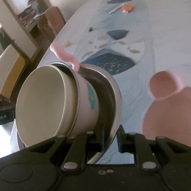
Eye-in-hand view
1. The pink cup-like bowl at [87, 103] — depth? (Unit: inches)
approximately 5.1 in
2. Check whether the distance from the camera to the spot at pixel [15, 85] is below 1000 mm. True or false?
false
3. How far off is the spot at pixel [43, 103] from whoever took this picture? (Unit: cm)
approximately 16.5 cm
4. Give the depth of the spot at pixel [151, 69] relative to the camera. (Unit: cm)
approximately 33.9 cm
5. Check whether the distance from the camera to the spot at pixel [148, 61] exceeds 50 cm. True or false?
false
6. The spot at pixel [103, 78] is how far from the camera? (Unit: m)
approximately 0.154 m
